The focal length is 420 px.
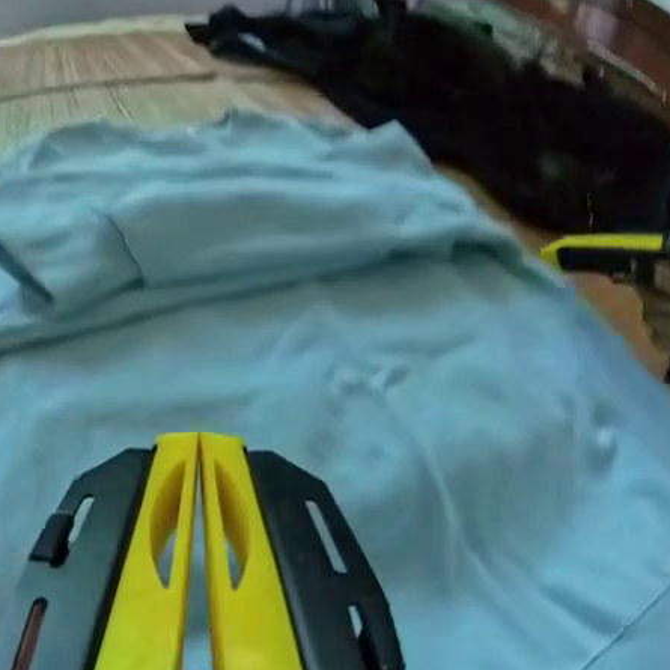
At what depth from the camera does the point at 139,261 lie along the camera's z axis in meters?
0.342

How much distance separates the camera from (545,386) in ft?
1.489

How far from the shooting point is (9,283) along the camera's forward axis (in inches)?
12.63

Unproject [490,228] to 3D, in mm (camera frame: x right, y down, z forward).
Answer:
(206, -144, 562)

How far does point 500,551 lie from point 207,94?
0.934 m

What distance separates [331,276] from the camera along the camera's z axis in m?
0.457

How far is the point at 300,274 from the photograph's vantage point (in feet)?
1.418

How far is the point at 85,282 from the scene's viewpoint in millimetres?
311

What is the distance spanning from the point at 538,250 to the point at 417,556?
617 mm

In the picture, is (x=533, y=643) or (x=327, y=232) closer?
(x=533, y=643)

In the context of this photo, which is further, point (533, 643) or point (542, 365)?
point (542, 365)

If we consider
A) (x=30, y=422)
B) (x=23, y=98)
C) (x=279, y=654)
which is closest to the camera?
(x=279, y=654)

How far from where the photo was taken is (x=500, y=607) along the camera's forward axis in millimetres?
288

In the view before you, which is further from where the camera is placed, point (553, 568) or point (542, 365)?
point (542, 365)

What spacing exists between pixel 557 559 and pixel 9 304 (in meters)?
0.537

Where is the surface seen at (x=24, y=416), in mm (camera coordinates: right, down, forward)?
(-222, 50, 247)

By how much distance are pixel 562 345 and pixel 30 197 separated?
0.666 metres

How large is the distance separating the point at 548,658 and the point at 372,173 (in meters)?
0.646

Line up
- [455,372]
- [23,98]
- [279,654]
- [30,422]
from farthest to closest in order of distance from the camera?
[23,98] > [455,372] > [30,422] > [279,654]

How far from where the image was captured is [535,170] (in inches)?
32.43

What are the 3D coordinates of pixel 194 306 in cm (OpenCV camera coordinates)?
(-12.4, -2.9, 37.4)

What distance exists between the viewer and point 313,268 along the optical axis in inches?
17.23
